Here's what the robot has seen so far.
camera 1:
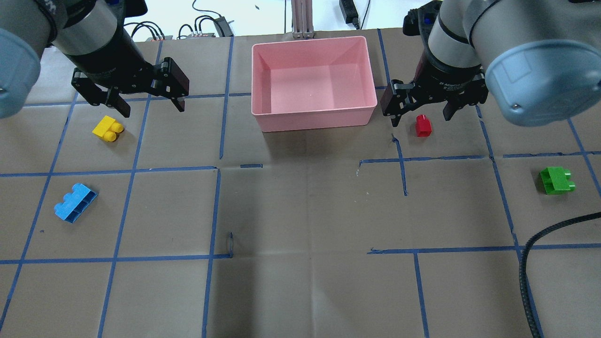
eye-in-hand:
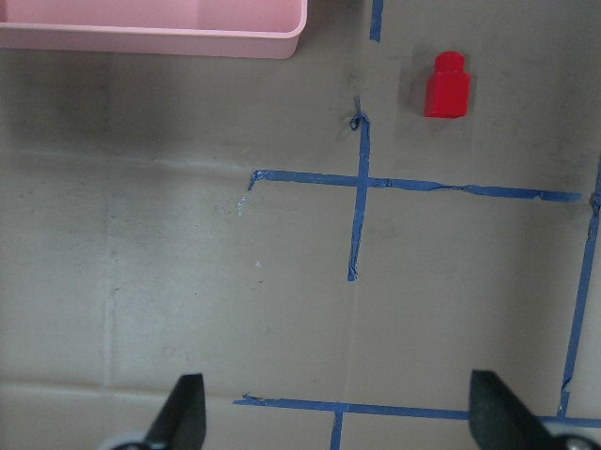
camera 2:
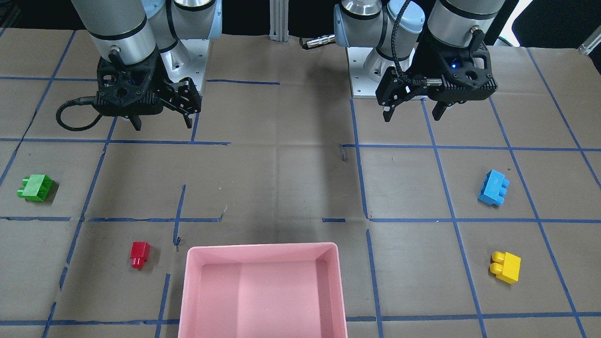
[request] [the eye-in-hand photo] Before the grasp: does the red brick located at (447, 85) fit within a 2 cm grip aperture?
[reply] no
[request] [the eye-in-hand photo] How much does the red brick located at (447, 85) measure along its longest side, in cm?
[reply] 6
